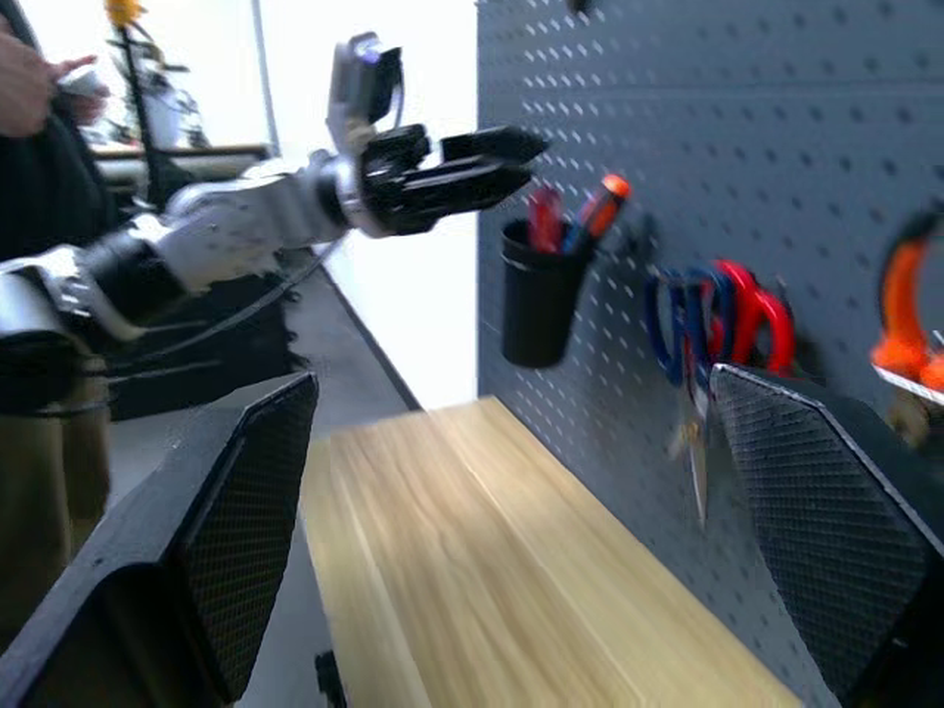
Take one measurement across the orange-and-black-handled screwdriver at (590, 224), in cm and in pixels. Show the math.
Real size ≈ 6.4 cm
Edge pixels: (572, 252), (621, 179)
Apparent size = √((621 − 572)² + (252 − 179)²) = 88 px
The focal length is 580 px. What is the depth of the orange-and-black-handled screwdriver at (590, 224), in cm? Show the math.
Depth = focal length × real size / apparent size = 580 × 6.4 / 88 = 42.2 cm
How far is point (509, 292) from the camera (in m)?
0.488
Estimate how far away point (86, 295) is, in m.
0.381
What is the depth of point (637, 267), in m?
0.477
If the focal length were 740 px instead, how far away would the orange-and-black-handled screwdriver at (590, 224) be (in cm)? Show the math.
Depth = focal length × real size / apparent size = 740 × 6.4 / 88 = 53.8 cm
